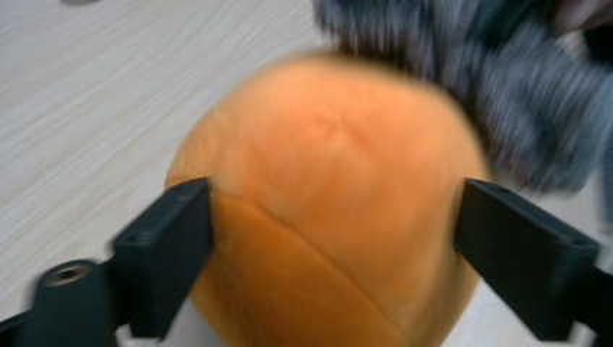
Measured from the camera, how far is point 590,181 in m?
0.20

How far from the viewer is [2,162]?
0.21 meters

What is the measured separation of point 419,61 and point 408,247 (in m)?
0.06

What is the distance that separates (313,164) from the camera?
8.6cm

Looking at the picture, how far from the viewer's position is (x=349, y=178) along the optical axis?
0.280ft

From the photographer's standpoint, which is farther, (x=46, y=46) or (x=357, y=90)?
(x=46, y=46)

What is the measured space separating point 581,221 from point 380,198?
0.559 ft

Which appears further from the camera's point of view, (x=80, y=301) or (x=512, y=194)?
(x=512, y=194)

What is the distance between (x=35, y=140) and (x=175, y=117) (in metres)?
0.10

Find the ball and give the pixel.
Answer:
(326, 201)

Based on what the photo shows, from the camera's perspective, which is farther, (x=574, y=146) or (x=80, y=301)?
(x=574, y=146)

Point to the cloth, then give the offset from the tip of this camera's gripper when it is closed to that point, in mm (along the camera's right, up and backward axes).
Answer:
(505, 109), offset (61, 30, 3)

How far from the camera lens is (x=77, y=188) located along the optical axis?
196 mm

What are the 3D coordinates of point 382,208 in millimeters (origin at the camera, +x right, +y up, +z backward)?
(20, -9, -85)

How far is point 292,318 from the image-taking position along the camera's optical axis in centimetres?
8.7

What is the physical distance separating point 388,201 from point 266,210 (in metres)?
0.03

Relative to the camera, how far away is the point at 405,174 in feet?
0.28

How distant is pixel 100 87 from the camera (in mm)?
258

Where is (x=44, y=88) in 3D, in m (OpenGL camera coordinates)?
(-0.217, 0.070, -0.257)
